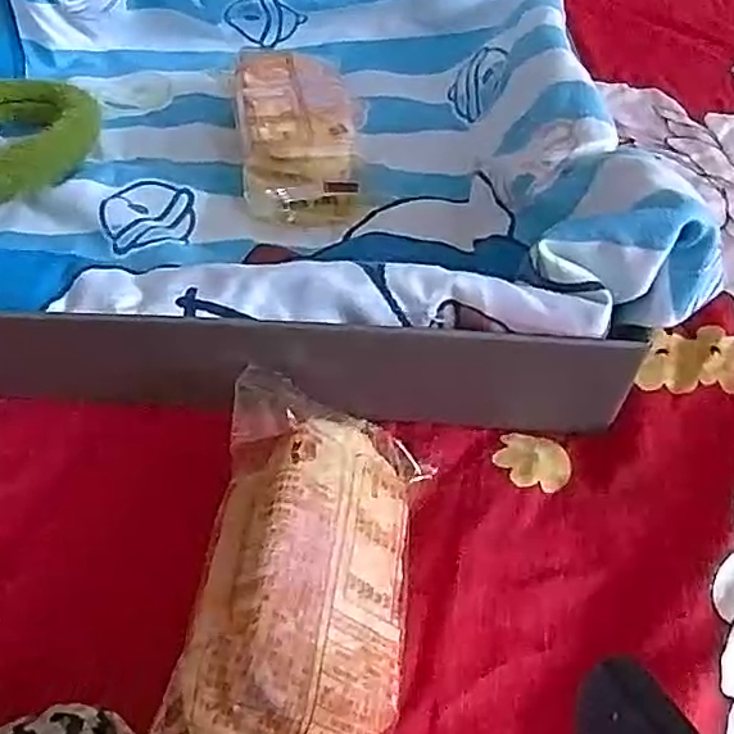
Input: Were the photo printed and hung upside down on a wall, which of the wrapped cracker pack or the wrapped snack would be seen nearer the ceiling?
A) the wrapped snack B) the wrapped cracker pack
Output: B
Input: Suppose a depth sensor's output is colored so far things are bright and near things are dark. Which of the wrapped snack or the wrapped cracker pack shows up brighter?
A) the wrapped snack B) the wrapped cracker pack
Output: A
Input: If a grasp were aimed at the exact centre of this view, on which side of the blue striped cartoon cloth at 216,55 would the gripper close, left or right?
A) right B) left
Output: A
